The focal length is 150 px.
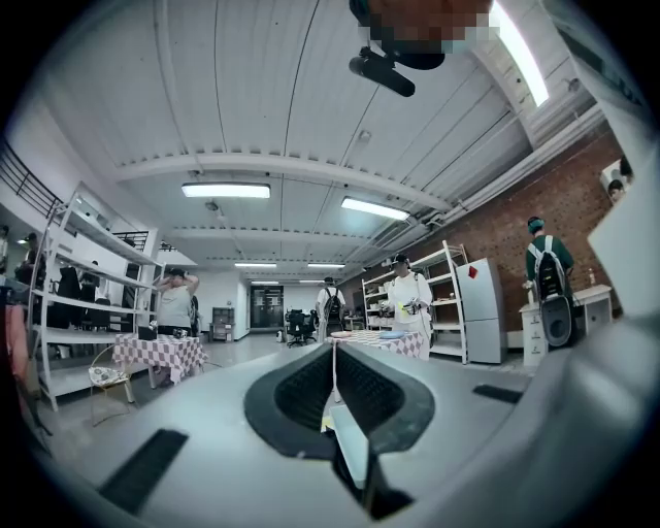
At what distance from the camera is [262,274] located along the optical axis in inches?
200.84

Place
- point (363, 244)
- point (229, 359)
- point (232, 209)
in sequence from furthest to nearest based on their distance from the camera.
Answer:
point (363, 244), point (229, 359), point (232, 209)

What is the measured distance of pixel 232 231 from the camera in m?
3.062

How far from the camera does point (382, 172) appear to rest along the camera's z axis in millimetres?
2008

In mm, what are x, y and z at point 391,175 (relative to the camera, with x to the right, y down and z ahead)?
(888, -1352, 2067)

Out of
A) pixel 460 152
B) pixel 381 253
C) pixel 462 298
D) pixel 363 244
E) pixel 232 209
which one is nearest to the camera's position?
pixel 460 152

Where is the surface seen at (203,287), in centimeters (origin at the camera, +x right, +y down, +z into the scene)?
(-459.2, 77.9, 460.0)

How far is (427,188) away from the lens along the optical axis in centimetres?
227.5

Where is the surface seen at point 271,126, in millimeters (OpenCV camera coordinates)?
(-638, -1470, 1250)

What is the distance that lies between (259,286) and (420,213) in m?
5.416

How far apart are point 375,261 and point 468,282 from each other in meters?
3.215

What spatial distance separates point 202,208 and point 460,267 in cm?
451.7

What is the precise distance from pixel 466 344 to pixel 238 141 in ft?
13.630

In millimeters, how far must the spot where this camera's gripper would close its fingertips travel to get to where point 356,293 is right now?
5538

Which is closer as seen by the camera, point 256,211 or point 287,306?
point 256,211

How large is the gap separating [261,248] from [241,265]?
849 mm

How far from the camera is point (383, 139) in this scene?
4.919 feet

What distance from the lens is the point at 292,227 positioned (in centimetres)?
332.8

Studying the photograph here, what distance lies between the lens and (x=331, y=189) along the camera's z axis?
7.601 feet

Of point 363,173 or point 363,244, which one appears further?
point 363,244

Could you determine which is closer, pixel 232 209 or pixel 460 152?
pixel 460 152

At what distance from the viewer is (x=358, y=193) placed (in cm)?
243.3

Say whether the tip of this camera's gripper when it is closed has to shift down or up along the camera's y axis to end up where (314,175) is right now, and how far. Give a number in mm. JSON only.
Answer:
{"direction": "up", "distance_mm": 1185}

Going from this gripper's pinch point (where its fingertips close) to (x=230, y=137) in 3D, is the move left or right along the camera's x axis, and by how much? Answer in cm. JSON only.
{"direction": "left", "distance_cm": 114.8}

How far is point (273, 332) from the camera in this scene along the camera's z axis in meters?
5.191

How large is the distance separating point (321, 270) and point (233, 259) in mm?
3000

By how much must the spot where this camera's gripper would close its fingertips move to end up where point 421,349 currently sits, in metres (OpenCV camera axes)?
(0.892, 0.796, 1.228)
